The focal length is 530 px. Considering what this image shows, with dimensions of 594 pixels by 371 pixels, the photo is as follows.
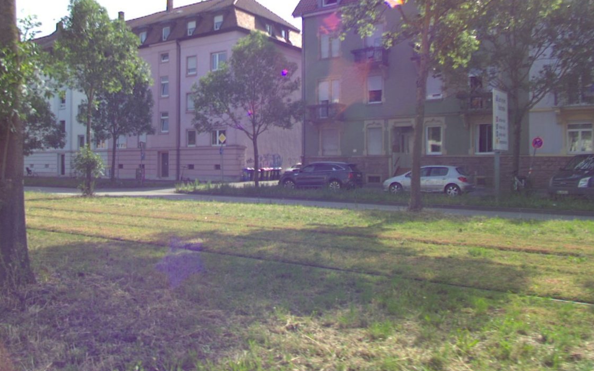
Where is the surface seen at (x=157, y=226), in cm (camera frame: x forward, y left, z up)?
(1082, 290, -85)

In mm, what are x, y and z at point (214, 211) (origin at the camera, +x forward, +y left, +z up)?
(14746, 2328, -704)

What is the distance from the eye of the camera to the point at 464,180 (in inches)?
1024

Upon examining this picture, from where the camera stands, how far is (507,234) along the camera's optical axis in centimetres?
1092

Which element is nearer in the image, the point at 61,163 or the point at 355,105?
the point at 355,105

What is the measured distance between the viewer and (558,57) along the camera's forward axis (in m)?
25.9

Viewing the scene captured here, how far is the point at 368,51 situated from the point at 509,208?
57.8ft

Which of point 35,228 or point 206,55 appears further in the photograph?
point 206,55

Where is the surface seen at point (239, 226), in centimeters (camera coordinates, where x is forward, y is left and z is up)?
(1106, 120, -84)

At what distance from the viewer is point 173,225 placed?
1098cm

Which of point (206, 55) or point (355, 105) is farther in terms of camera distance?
point (206, 55)

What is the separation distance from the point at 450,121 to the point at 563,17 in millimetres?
12706

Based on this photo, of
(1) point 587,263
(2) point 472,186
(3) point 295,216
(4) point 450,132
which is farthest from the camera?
(4) point 450,132

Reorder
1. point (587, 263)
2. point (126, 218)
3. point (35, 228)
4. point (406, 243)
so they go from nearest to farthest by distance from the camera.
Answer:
point (587, 263) < point (406, 243) < point (35, 228) < point (126, 218)

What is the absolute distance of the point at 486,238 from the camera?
9.88 metres

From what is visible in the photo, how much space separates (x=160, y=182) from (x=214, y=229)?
37096 millimetres

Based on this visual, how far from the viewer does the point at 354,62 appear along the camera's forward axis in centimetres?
3722

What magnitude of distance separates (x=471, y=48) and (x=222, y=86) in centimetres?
1555

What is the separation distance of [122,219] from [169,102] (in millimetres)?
34607

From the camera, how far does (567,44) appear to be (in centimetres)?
2595

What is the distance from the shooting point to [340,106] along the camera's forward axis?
3685cm

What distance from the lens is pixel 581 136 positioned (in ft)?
103

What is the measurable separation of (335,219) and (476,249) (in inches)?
204
